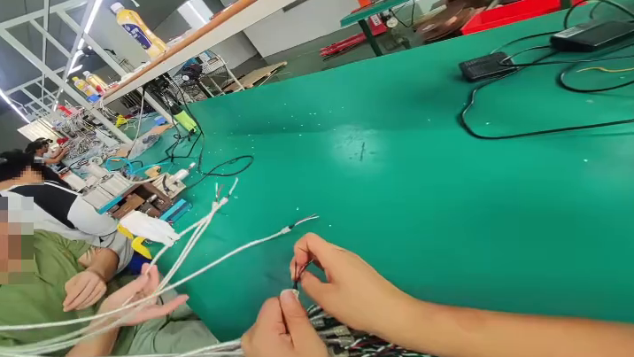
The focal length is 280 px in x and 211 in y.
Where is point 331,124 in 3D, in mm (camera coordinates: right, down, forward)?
(38, -195, 791)

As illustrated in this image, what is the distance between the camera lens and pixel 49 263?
61.3cm

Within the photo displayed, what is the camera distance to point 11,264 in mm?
527

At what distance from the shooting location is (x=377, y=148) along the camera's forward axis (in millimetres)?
657

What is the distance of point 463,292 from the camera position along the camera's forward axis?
0.812 m

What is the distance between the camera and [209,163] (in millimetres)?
891

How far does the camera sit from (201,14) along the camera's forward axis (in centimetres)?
41.3

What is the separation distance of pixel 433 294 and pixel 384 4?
7.798 ft

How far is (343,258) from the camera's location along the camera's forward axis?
349 millimetres

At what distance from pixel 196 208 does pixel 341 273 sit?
482 millimetres

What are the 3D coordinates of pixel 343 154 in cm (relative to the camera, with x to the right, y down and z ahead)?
(5.1, -7.1, 65.8)

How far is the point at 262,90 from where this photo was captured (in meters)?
1.317

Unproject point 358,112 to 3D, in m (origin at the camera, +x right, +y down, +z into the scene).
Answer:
(0.103, -0.233, 0.791)

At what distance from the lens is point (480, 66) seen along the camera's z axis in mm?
692

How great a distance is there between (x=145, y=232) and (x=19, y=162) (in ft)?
2.951
